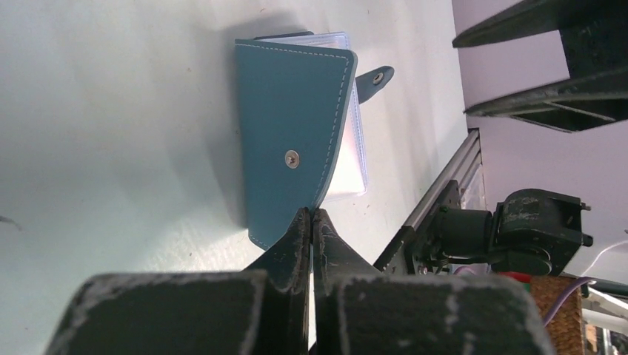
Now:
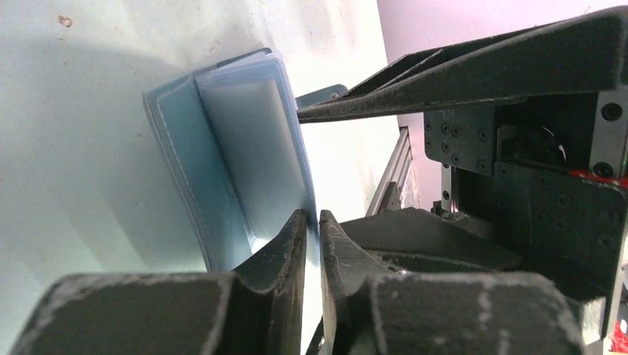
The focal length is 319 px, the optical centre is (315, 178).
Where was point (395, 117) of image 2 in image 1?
[463, 117]
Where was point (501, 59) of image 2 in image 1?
moved
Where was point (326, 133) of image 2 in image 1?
[377, 112]
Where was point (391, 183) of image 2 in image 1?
[451, 180]
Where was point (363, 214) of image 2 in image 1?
[413, 205]
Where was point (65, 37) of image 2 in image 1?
out of view
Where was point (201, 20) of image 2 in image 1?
out of view
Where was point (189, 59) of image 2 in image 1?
[240, 15]
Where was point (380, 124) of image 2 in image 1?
[443, 118]
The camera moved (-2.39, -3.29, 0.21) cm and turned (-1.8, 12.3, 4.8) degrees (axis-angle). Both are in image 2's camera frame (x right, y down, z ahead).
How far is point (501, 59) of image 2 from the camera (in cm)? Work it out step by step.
In image 1: it moved, so can't triangulate
Estimated depth ≈ 10.8 cm
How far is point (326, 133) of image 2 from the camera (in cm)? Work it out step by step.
In image 1: (377, 112)
Lens distortion: small
Without the rotation = (377, 112) rotated by (1.8, -12.3, -4.8) degrees = (302, 101)
Parallax in y = 101 - 133 = -32 px
Pixels from centre = 101 - 178 = -77 px
Depth = (focal length · move down - pixels from centre · move ahead) / parallax = (319 · (-3.29) - (-77) · 0.21) / (-32) = (-1049.51 - (-16.17)) / (-32) = -1033.34 / (-32) = 32.3 cm
